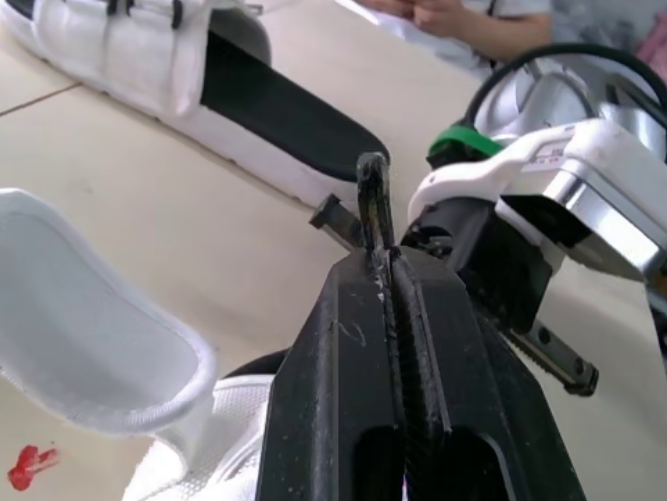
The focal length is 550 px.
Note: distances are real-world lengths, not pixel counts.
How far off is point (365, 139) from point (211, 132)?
0.313 ft

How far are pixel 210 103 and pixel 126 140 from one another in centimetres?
5.0

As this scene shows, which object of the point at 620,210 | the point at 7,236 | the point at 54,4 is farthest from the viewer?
the point at 54,4

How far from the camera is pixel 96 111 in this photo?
302mm

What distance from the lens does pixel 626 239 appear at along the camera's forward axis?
0.154 m

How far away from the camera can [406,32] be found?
0.921 m

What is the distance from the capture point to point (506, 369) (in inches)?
2.61

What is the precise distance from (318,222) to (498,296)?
7.1cm

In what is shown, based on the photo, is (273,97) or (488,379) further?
(273,97)

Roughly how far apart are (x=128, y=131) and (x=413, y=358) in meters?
0.276

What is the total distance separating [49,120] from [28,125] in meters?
0.012

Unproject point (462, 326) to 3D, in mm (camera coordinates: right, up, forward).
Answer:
(16, -9, 68)

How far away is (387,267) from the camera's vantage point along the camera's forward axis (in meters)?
0.085

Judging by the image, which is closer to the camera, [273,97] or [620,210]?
[620,210]

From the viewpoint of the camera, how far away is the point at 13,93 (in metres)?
0.284

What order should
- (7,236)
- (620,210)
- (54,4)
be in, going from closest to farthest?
(7,236)
(620,210)
(54,4)

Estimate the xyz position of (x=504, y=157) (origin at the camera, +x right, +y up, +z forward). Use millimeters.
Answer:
(61, 33, 193)

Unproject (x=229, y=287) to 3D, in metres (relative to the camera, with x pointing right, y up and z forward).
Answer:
(-0.047, -0.017, 0.249)

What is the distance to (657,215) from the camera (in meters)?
0.152

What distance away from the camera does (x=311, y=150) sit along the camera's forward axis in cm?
30.5

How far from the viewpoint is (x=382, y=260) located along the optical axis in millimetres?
88

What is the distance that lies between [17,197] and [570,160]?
5.70 inches

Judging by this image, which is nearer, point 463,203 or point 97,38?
point 463,203
